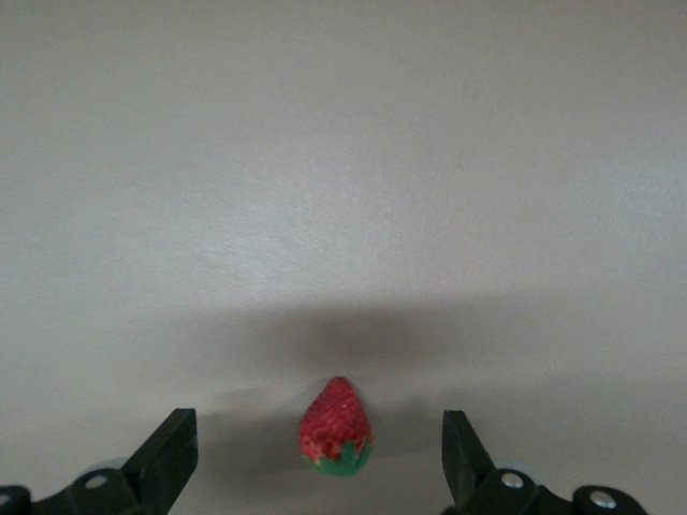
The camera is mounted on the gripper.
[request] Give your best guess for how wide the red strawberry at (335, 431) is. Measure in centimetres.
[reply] 3.0 centimetres
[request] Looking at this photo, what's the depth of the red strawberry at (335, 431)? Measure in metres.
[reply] 0.160 metres
